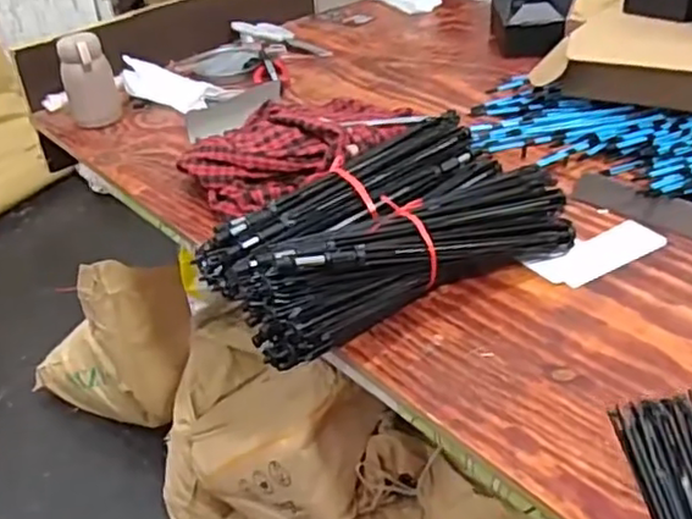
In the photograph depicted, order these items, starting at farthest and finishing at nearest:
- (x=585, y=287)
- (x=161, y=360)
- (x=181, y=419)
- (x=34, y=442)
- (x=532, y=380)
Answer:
1. (x=34, y=442)
2. (x=161, y=360)
3. (x=181, y=419)
4. (x=585, y=287)
5. (x=532, y=380)

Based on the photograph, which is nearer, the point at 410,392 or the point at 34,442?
the point at 410,392

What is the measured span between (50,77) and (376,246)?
865 millimetres

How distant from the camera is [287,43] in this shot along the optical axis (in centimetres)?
142.1

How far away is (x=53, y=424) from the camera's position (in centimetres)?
170.0

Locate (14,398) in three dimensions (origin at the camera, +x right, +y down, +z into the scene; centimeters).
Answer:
(-87.1, 36.4, 181.6)

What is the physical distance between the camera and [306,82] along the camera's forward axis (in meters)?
1.272

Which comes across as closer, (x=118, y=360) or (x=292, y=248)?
(x=292, y=248)

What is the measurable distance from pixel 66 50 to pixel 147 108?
0.166m

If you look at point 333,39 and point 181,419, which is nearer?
point 181,419

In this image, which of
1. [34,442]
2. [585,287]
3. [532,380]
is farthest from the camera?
[34,442]

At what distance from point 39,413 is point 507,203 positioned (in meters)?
1.436

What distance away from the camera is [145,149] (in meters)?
1.125

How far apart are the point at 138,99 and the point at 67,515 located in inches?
34.50

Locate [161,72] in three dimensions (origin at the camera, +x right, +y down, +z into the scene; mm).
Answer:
(-338, -341, 1301)

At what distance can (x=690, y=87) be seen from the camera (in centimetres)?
94.9

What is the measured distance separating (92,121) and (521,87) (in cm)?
69.9

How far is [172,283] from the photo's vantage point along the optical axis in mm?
1364

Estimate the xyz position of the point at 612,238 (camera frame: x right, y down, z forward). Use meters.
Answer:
(0.290, -0.022, 0.800)

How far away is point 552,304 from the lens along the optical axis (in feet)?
2.365

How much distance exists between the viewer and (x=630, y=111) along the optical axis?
3.293ft

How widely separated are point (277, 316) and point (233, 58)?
2.706 feet

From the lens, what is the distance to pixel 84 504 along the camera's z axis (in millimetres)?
1475
